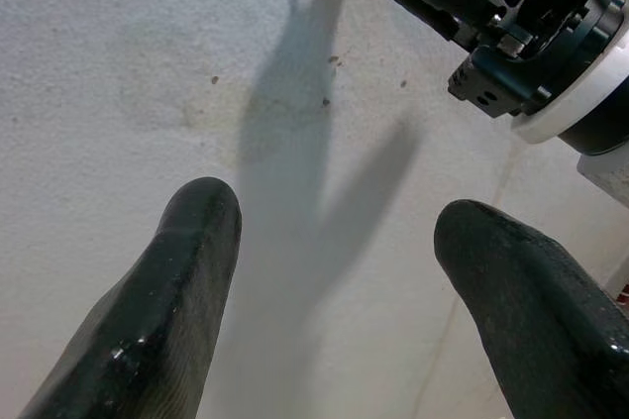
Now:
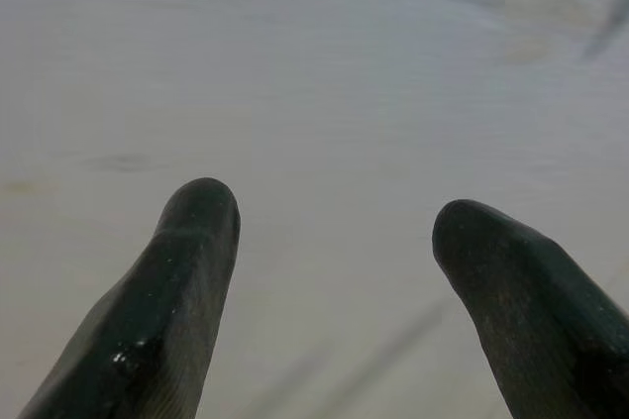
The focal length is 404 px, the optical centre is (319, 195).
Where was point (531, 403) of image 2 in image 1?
on the gripper
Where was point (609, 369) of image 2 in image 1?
on the gripper
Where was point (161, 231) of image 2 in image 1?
on the gripper
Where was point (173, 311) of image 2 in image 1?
on the gripper
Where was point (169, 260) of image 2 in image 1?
on the gripper
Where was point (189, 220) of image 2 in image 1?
on the gripper
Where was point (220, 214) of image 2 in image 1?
on the gripper
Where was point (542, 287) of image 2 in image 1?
on the gripper
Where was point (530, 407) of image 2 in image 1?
on the gripper
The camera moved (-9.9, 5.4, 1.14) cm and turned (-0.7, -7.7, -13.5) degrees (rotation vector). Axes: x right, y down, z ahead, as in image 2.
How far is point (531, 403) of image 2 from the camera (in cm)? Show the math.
Match in image 1: it moves with the camera, so can't triangulate
Estimated depth ≈ 6.8 cm
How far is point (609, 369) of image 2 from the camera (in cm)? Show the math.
Match in image 1: it moves with the camera, so can't triangulate
Estimated depth ≈ 5.5 cm
